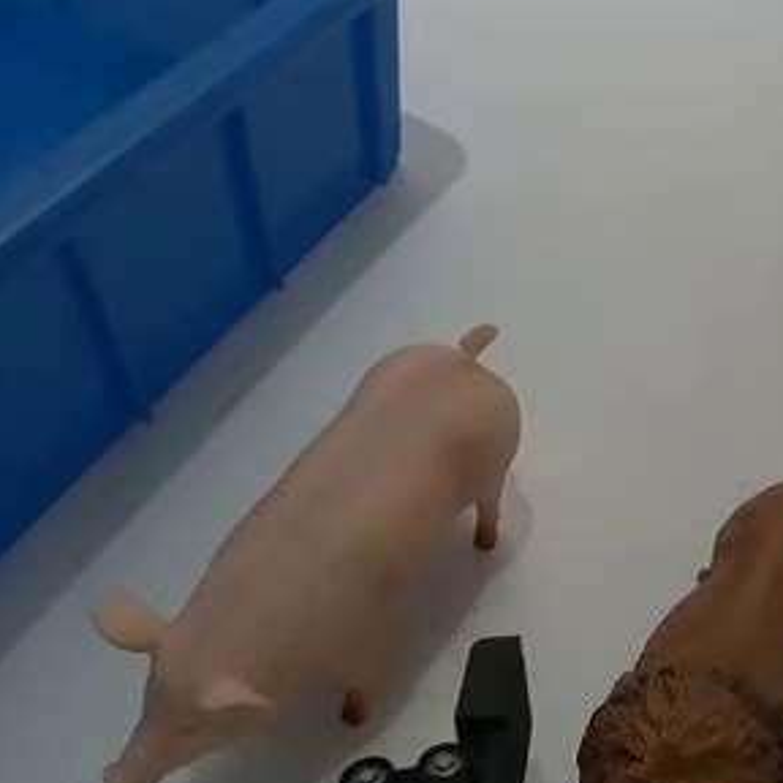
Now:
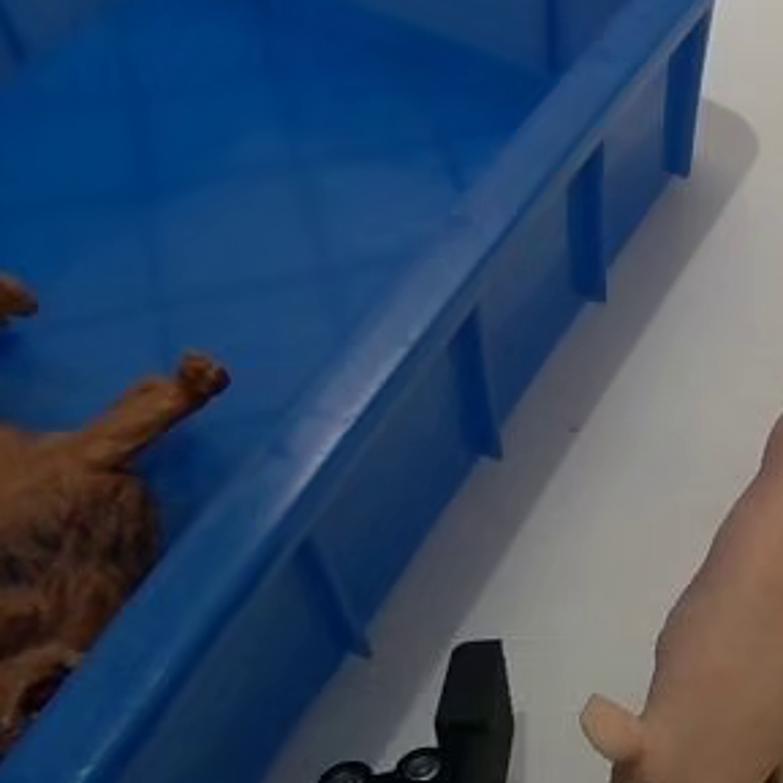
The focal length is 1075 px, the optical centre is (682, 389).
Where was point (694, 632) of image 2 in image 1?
[235, 544]
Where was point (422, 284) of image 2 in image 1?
out of view
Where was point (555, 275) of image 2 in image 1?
[207, 252]
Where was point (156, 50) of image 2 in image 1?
out of view
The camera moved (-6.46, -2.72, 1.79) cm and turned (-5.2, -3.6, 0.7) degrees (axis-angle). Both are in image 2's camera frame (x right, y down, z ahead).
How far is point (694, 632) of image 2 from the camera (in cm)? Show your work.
Same point in image 1: (235, 544)
Lens distortion: small
With the camera's turn undone = (235, 544) rotated by (5.2, 3.6, -0.7) degrees = (317, 448)
Parallax in x = 317 - 694 = -377 px
Pixels from centre = 317 - 682 = -365 px
Depth = (focal length · move right - pixels from centre · move ahead) / parallax = (1075 · (-6.46) - (-365) · 1.79) / (-377) = (-6944.5 - (-653.35)) / (-377) = -6291.15 / (-377) = 16.7 cm
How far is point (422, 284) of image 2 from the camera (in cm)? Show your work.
Same point in image 1: out of view, so can't triangulate
Depth ≈ 15.8 cm
